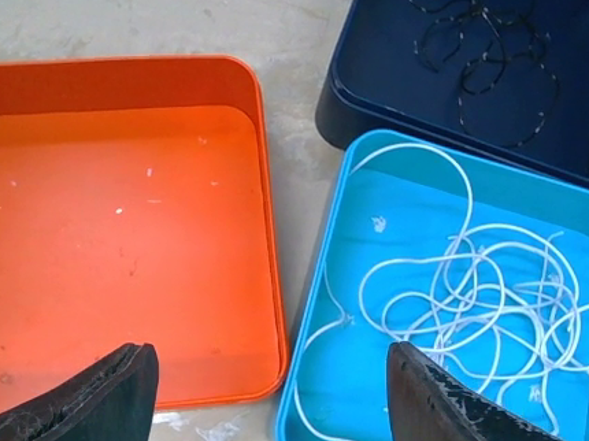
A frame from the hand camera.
Will a move to the left bring the gripper farther from the light blue tray located at (399, 202)? Write 1 for yes and 0 for no.
=> 1
Would a 400mm forward shift leave the gripper's fingertips short of the light blue tray located at (399, 202)? Write 1 for yes and 0 for no.
=> 0
